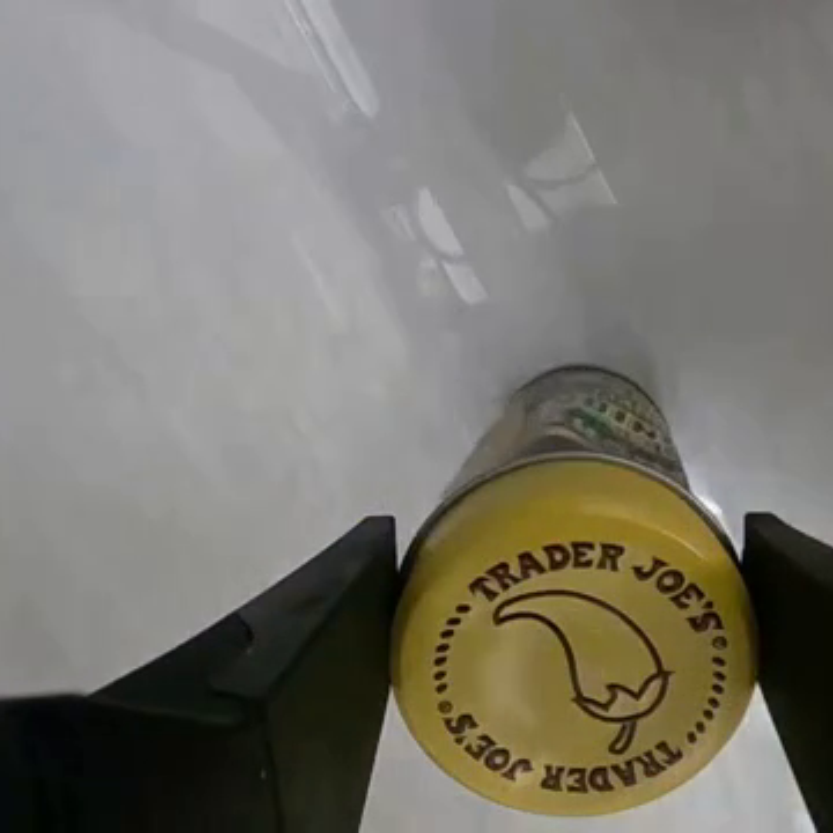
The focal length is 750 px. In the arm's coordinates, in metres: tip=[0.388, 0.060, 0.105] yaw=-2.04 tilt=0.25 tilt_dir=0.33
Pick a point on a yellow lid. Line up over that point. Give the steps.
Yellow lid: at (575, 660)
Going straight down, the gripper lands at: (579, 546)
Gap right in the image ≈ 0.001 m
Gap up in the image ≈ -0.009 m
Image right, in the arm's axes = (cos(yaw), sin(yaw)) = (cos(-2.04), sin(-2.04)) = (-0.452, -0.892)
Image up, in the arm's axes = (-sin(yaw), cos(yaw)) = (0.892, -0.452)
Move = gap right × image right + gap up × image up = 0.001 × (-0.452, -0.892) + (-0.009) × (0.892, -0.452) = (-0.008, 0.003) m
New position = tip + move = (0.388, 0.060) + (-0.008, 0.003) = (0.380, 0.063) m
Distance to move = √((-0.008)² + 0.003²) = 0.009 m
Lined up before moving (within 0.02 m)? 0.009 < 0.02, so yes
